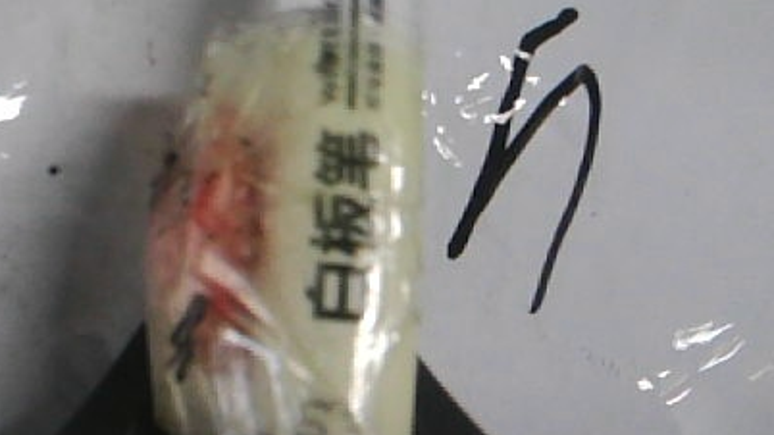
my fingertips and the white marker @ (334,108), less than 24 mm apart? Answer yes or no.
no

